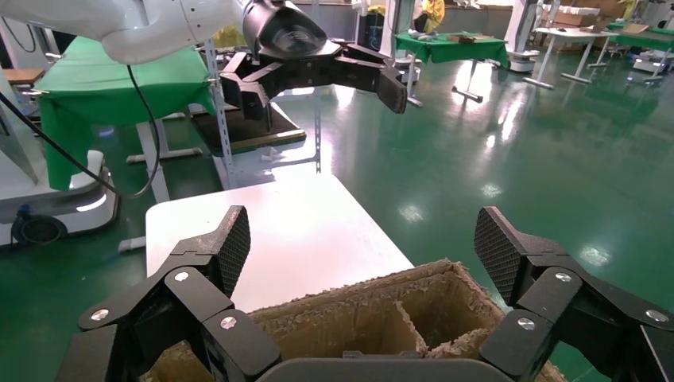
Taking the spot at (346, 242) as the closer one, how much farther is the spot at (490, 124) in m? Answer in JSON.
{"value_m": 2.50}

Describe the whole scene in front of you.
My open black gripper jaws are over a rough, brown, box-like object with divided compartments, next to a white tabletop. Another robot arm, white with a black gripper, reaches in from the upper left. Behind them is a large room with a shiny green floor, several tables, some draped in green cloth, and more equipment.

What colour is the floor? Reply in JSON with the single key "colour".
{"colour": "green"}

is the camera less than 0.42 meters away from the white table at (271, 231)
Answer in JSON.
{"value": false}

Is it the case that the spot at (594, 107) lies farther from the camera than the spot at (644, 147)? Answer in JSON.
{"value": true}

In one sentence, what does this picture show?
It shows a view between two black gripper jaws of a rough brown compartmented object beside a white tabletop, in a large room with robotic equipment and tables.

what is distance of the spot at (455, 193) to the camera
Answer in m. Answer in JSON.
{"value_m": 2.38}

